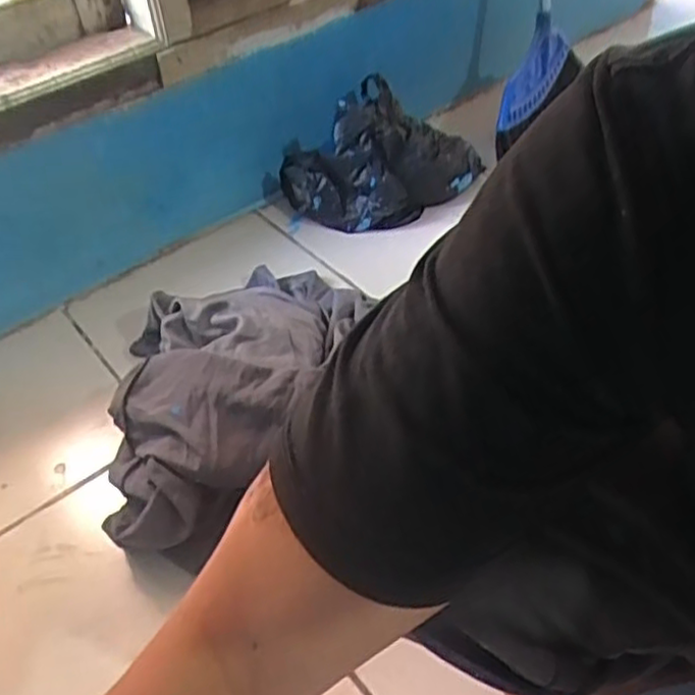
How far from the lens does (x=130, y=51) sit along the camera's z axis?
2.803 ft

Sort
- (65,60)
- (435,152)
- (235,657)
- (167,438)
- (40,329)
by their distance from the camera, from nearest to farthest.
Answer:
(235,657), (167,438), (65,60), (40,329), (435,152)

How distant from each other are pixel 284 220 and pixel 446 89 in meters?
0.377

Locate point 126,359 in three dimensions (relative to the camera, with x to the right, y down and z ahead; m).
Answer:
(-0.275, 0.015, 0.889)

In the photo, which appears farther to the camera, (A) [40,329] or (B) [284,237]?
(B) [284,237]

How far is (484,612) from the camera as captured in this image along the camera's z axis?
0.979 feet

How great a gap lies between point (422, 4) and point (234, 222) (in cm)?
43.0

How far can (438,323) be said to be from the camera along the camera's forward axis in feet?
0.827

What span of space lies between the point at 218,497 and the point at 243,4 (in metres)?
0.672

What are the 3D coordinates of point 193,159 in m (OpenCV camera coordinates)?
(-0.231, -0.282, 1.068)

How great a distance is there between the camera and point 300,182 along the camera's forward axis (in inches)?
39.32

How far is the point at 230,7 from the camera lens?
0.948 meters

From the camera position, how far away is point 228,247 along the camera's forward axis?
1.026m

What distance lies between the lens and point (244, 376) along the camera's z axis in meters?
0.674

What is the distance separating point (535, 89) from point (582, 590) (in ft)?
3.080

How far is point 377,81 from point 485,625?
0.898 m

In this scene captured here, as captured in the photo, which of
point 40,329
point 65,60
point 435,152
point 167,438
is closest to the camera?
point 167,438

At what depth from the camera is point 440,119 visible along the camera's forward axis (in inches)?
48.05

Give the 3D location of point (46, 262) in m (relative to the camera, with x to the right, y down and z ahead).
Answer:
(-0.436, -0.123, 1.031)

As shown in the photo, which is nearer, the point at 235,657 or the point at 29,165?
the point at 235,657

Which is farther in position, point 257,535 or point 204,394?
point 204,394

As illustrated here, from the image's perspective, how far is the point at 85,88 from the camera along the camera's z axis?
80.7 centimetres

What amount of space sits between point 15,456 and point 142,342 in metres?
0.187
